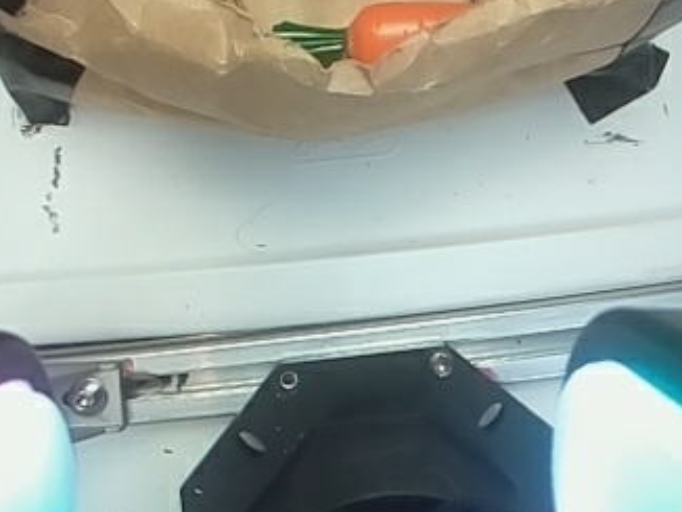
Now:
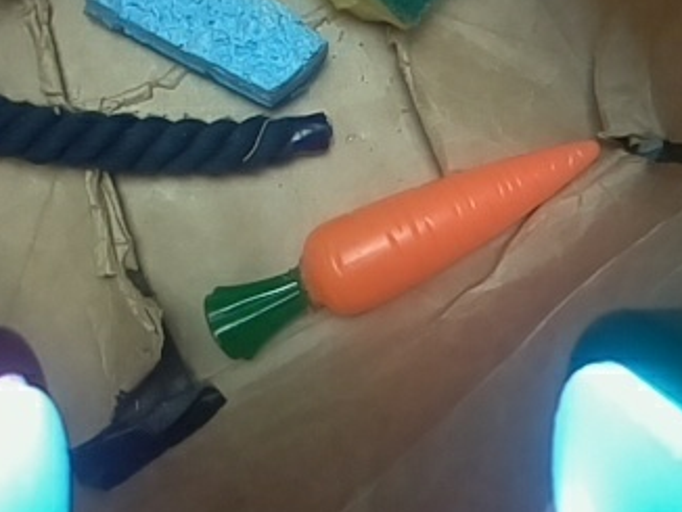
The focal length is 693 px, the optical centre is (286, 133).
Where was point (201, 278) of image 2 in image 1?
[276, 18]
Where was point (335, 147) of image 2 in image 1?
out of view
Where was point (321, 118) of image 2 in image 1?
out of view
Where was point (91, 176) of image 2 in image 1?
out of view
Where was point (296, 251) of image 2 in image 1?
[350, 19]
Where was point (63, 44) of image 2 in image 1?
out of view
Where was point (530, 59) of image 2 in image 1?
out of view
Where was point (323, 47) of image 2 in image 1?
out of view
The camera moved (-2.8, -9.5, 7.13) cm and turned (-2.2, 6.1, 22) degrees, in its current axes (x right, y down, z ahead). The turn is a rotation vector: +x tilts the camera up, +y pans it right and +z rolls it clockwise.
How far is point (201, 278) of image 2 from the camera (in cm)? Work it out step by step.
Same point in image 1: (276, 18)
Lens distortion: small
With the camera's turn undone = (276, 18) rotated by (2.2, -6.1, -22) degrees = (155, 16)
Parallax in y = 16 - 278 = -262 px
Pixels from centre = 16 - 133 = -117 px
Depth = (focal length · move down - pixels from centre · move ahead) / parallax = (693 · (-9.5) - (-117) · 7.13) / (-262) = (-6583.5 - (-834.21)) / (-262) = -5749.29 / (-262) = 21.9 cm
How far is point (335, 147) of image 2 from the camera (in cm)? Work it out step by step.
Same point in image 1: out of view, so can't triangulate
Estimated depth ≈ 22.5 cm
